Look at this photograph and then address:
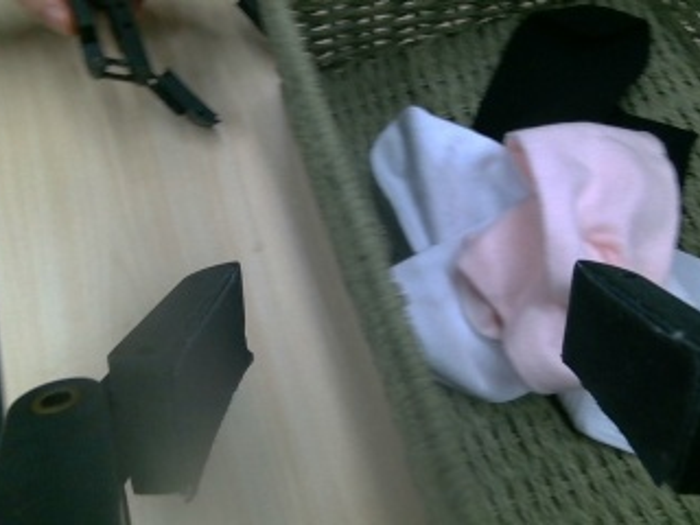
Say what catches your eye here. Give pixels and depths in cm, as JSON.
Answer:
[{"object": "pink cloth", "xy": [576, 206], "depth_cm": 20.1}]

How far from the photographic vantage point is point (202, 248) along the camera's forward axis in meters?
0.27

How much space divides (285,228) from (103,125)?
0.14 meters

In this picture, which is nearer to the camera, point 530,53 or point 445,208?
point 445,208

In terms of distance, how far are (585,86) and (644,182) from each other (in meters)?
0.08

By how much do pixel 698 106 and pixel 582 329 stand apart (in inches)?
10.54

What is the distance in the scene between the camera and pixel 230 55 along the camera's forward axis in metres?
0.31

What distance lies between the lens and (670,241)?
0.699 ft

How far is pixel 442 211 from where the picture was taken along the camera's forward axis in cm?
23.5

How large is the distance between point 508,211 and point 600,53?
0.14 m

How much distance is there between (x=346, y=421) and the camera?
23.8 centimetres

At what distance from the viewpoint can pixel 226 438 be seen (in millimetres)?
239

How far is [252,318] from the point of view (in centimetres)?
25.7

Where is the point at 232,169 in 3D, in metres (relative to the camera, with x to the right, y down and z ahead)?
(-0.070, -0.056, 0.287)

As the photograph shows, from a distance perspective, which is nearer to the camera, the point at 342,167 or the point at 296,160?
the point at 342,167

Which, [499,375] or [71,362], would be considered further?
[71,362]

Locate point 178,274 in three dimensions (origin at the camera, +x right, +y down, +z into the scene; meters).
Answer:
(-0.096, 0.007, 0.268)

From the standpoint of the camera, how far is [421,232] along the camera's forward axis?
24.2 centimetres
